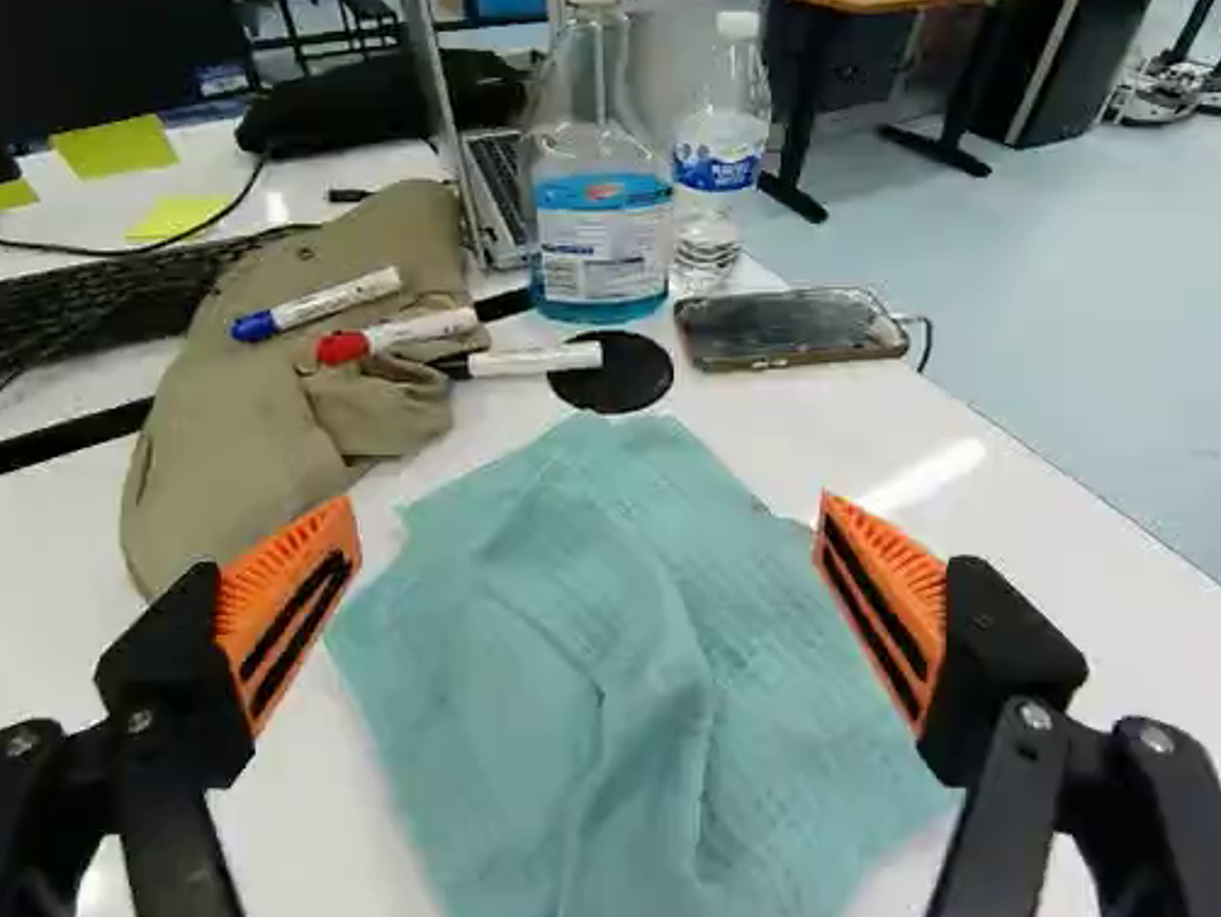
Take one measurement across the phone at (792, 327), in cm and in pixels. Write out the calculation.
Actual size ≈ 16.5 cm
Edge pixels: (681, 337), (894, 319)
Apparent size = √((894 - 681)² + (337 - 319)²) = 214 px
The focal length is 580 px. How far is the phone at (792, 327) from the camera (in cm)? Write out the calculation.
Depth = focal length · actual size / apparent size = 580 · 16.5 / 214 = 44.7 cm
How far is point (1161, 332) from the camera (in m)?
1.699
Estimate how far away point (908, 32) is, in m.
2.566
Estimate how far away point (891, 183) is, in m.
2.478
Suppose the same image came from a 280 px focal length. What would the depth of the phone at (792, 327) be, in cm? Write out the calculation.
Depth = focal length · actual size / apparent size = 280 · 16.5 / 214 = 21.6 cm
